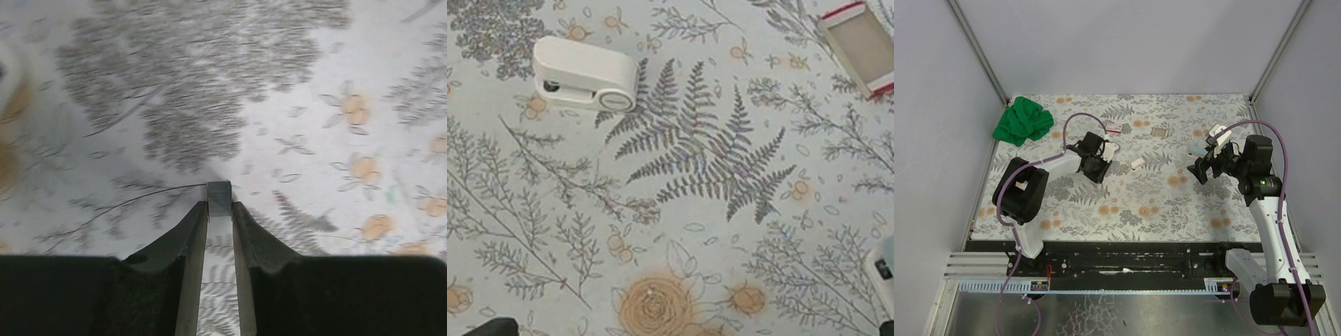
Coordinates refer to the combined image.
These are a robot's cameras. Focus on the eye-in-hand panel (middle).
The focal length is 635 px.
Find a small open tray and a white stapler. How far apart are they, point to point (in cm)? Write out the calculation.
Small open tray: pixel (865, 45), depth ≈ 44.7 cm
White stapler: pixel (584, 73), depth ≈ 37.7 cm
Gap across the image ≈ 19.0 cm
Depth gap = 44.7 - 37.7 = 7.0 cm
Straight-line distance = √(gap across the image² + depth gap²) = √(19.0² + 7.0²) = 20.2 cm
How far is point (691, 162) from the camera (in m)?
0.407
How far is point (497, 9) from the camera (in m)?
0.422
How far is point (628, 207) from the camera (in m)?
0.393
